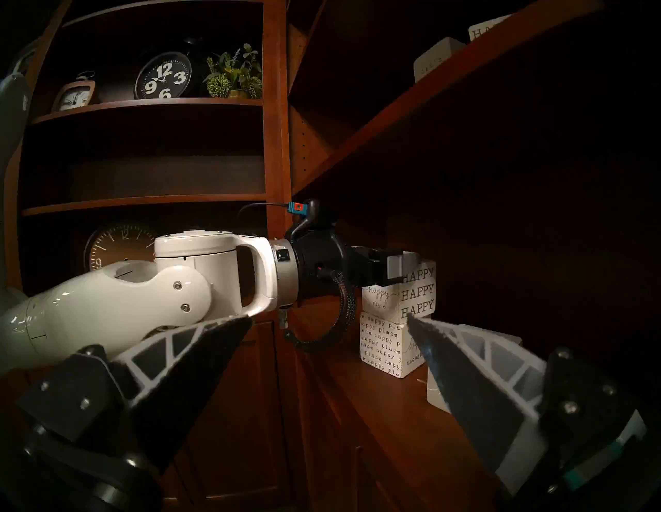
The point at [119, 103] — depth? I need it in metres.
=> 0.532 m
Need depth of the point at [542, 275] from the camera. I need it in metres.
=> 0.328 m
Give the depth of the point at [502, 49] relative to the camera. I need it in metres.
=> 0.098 m
